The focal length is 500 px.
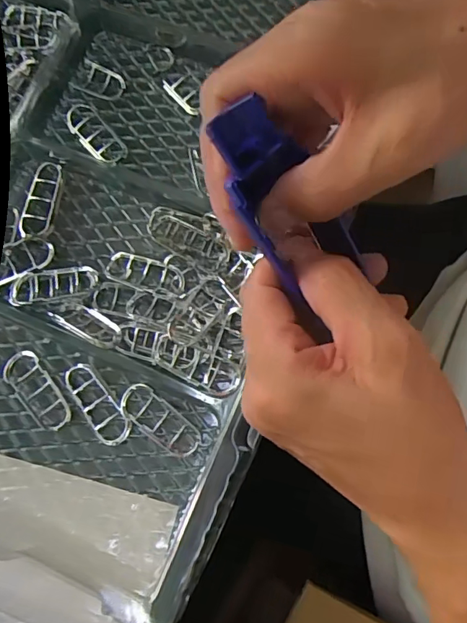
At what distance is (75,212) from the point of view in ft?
1.073

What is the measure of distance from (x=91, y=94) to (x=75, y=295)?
142 mm

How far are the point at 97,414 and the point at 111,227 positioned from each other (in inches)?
4.67

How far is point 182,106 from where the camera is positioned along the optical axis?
33.2 centimetres

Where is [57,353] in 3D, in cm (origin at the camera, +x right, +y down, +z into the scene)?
(-10.8, 2.6, 30.6)

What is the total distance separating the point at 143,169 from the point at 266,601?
589mm

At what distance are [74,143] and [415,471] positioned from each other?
11.42 inches

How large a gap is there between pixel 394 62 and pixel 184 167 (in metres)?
0.181

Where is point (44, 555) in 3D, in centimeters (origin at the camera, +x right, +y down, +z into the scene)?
(-10.6, 13.7, 27.9)

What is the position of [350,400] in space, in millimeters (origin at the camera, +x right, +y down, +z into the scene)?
(44, 34, 186)

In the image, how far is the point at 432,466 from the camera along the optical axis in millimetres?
184

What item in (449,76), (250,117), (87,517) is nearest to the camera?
(449,76)

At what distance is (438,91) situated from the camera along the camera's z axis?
169mm

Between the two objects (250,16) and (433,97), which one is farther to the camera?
(250,16)

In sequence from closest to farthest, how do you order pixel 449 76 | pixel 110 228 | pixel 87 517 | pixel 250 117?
pixel 449 76 → pixel 250 117 → pixel 87 517 → pixel 110 228

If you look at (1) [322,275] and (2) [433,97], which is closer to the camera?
(2) [433,97]

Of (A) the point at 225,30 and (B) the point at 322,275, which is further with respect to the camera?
(A) the point at 225,30

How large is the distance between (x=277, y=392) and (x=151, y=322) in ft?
0.414

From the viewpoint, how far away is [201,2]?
0.352 metres

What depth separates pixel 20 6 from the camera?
351 mm

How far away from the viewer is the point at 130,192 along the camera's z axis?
0.321 m

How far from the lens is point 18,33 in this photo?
1.144ft

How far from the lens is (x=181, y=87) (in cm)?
33.3
